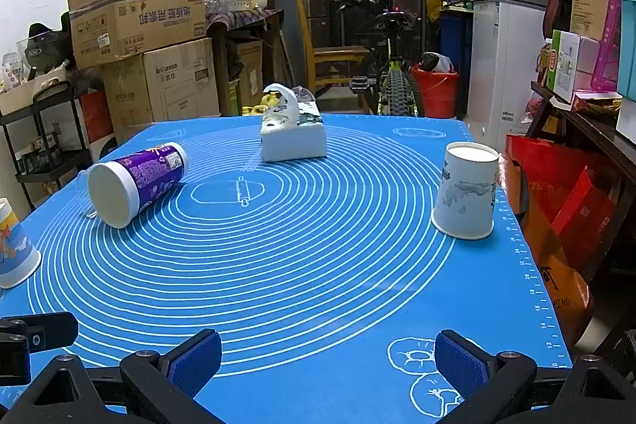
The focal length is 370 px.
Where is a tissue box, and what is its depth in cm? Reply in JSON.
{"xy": [286, 140], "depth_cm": 48.8}
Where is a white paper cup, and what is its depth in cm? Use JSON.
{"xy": [461, 213], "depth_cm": 33.0}
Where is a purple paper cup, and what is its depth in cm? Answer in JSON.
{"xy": [122, 186], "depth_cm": 34.3}
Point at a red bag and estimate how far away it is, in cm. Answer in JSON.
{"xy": [582, 220], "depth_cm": 72.7}
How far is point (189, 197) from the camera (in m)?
0.432
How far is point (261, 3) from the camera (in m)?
1.590
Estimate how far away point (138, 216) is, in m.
0.401
